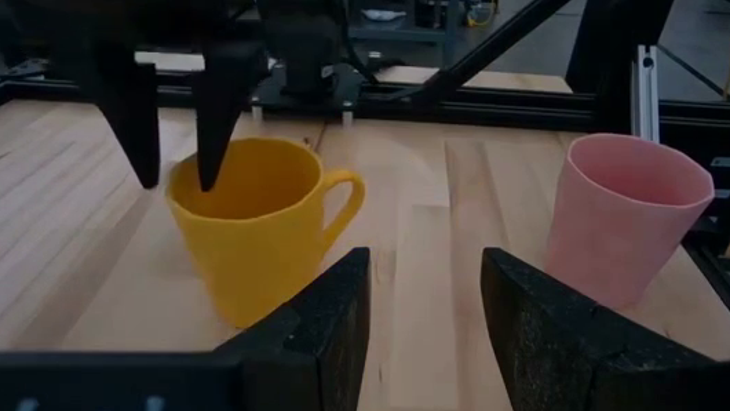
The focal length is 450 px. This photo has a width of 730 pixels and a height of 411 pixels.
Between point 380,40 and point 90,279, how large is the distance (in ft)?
9.544

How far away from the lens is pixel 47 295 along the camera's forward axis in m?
0.318

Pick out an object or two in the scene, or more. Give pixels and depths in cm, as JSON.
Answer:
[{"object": "pink mug", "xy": [630, 231], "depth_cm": 26.1}]

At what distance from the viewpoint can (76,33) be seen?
0.220 metres

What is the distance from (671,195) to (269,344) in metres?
0.319

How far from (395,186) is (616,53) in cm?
30.2

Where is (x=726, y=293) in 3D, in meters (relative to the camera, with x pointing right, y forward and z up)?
(0.272, 0.317, -0.066)

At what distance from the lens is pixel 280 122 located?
1.729 ft

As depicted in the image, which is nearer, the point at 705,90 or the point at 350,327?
the point at 350,327

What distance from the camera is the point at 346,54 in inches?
21.36

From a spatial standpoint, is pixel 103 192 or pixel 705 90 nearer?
pixel 103 192

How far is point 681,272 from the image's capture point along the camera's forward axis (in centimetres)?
33.7

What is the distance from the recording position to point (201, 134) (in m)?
0.246

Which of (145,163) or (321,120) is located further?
(321,120)

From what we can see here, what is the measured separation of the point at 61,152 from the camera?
468 mm

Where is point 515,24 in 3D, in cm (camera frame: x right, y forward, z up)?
(16.2, 46.2, 19.4)

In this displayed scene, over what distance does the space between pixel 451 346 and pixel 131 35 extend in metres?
0.253

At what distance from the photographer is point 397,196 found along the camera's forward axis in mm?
412
